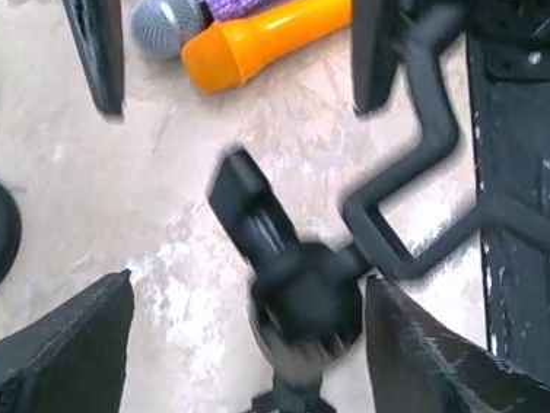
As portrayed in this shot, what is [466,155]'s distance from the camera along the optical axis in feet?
1.518

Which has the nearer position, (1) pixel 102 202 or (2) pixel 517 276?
(2) pixel 517 276

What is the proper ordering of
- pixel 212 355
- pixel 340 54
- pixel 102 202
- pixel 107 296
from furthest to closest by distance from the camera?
pixel 340 54
pixel 102 202
pixel 212 355
pixel 107 296

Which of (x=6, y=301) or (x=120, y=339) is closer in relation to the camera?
(x=120, y=339)

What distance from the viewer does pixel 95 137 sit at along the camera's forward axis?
0.472 m

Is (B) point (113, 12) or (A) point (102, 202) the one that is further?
(A) point (102, 202)

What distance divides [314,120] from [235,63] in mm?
74

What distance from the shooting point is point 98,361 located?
4.58 inches

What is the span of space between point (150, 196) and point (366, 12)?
0.343m

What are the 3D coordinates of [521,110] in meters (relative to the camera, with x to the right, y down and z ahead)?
(0.187, -0.073, 0.470)

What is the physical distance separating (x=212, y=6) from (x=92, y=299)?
0.386 metres

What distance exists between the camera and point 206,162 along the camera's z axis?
46.3 cm

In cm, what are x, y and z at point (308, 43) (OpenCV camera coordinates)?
(2.6, -12.8, 48.7)

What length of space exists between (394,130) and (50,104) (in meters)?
0.265

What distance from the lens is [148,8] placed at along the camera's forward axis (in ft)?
1.504

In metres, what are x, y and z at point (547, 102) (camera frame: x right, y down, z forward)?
(0.207, -0.079, 0.471)

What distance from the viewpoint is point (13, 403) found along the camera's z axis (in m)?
0.080

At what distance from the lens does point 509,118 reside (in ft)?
1.537

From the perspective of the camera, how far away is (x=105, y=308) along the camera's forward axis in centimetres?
12.1

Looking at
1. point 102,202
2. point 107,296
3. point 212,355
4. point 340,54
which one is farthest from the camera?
point 340,54

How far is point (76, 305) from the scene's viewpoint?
120mm

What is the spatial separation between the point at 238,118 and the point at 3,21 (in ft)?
0.717

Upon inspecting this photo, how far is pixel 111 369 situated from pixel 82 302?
0.053ft
